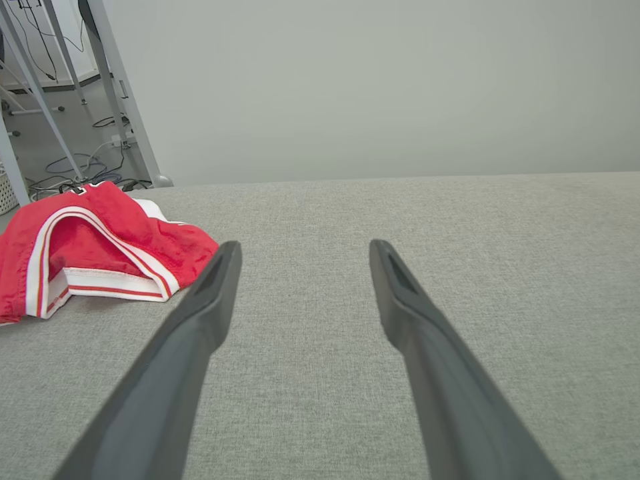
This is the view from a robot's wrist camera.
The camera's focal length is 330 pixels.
Which is closer to the camera if you compare the surface at (250, 137) and the surface at (423, 339)?
surface at (423, 339)
What's the camera's distance to the surface at (193, 217)? Answer in cm. Just the number.
38.3
Depth-wise, the surface at (179, 36) or the surface at (361, 143): which comes first?
surface at (179, 36)
what depth is the surface at (319, 141) at
Answer in cm. Just the number.
65.2
Check whether the distance from the camera to the surface at (171, 47) exceeds 110 cm. Reply YES or NO.
NO
what is distance between the surface at (423, 339) and the surface at (193, 217)
Answer in cm. Just the number.
36.1
